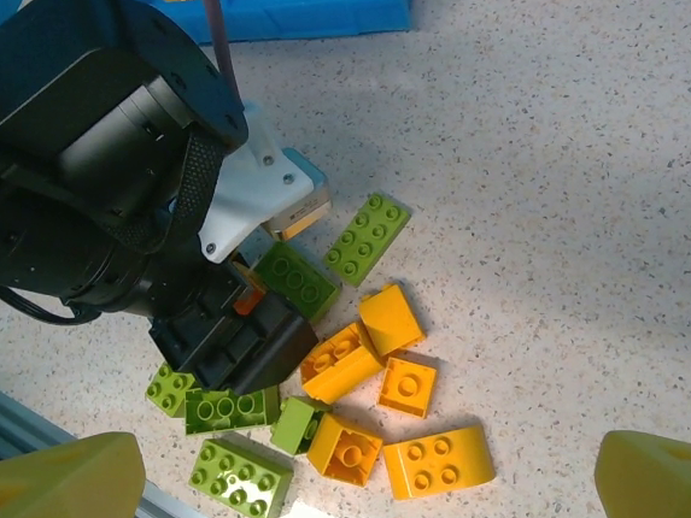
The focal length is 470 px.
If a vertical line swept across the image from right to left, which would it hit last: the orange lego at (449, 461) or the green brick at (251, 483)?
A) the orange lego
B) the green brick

B

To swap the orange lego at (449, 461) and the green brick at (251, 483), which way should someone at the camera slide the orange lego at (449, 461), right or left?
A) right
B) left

B

